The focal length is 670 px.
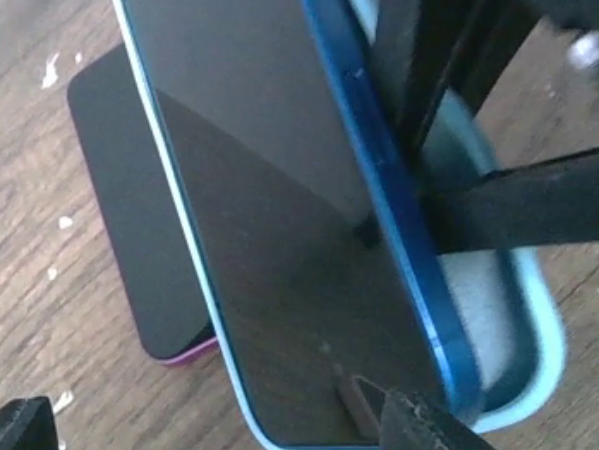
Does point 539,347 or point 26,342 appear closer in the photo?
point 539,347

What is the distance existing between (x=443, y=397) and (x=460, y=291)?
0.058 feet

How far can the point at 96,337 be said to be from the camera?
0.25 metres

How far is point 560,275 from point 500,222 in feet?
0.38

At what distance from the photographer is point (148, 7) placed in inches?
6.50

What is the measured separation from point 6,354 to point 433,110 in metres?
0.22

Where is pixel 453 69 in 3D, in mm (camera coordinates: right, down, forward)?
(24, -25, 109)

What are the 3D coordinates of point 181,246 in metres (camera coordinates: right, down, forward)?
(-0.044, 0.008, 0.244)

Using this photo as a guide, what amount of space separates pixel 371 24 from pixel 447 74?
0.62 inches

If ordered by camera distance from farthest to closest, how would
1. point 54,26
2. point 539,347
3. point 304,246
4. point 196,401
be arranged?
point 54,26 → point 196,401 → point 304,246 → point 539,347

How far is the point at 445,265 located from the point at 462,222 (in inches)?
0.43

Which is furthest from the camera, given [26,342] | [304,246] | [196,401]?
[26,342]

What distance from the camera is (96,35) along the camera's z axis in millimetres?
317

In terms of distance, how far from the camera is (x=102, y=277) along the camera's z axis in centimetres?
26.0

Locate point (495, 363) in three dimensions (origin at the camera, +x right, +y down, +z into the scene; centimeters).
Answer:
(3.1, 2.2, 11.3)

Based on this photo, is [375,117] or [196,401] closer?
[375,117]

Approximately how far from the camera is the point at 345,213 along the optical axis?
11.8cm

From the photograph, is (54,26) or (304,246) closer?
(304,246)

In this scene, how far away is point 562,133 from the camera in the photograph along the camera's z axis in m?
0.22

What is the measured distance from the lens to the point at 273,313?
0.15 m

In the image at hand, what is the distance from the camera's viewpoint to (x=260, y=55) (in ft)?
0.42

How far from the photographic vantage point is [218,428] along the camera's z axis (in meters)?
0.22

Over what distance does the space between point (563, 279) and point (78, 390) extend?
168mm
